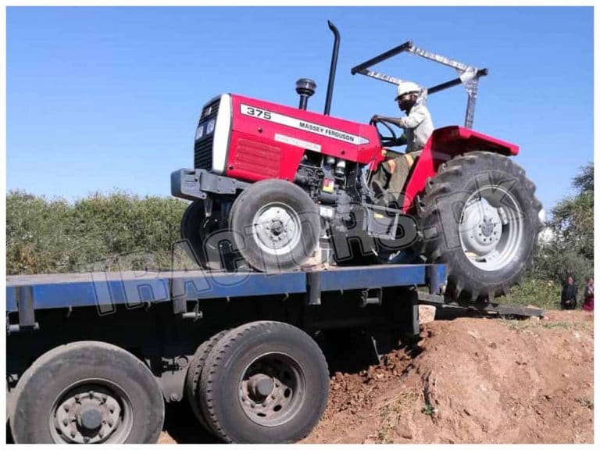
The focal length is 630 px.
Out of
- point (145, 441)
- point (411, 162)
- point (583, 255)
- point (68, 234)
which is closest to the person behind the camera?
point (145, 441)

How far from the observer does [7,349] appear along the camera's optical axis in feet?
13.5

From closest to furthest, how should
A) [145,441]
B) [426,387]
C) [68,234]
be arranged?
[145,441]
[426,387]
[68,234]

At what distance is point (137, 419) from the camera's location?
4195mm

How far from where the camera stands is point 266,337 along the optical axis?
15.4 feet

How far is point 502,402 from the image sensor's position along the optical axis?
5.31 metres

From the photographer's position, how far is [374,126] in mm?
6805

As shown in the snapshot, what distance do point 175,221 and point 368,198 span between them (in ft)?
29.5

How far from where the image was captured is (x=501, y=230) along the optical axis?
684cm

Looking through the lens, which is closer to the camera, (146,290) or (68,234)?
(146,290)

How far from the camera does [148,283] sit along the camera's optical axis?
4.31m

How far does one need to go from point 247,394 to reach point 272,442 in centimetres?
40

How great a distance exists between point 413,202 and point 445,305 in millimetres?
1581

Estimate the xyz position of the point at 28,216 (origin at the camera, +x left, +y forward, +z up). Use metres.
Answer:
(5.52, 12.80, 0.18)

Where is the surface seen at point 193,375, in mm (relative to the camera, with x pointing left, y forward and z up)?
(783, 4625, -1105)

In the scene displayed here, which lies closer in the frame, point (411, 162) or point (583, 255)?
point (411, 162)

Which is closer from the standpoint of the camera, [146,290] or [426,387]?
[146,290]

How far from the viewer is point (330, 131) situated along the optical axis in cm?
612

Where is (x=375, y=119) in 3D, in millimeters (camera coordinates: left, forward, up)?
(-817, 6828, 1148)

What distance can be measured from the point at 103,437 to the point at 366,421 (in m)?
2.08

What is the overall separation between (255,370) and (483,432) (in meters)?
1.87

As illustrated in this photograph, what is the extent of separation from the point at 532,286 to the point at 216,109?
1324 centimetres

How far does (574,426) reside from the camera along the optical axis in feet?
16.9
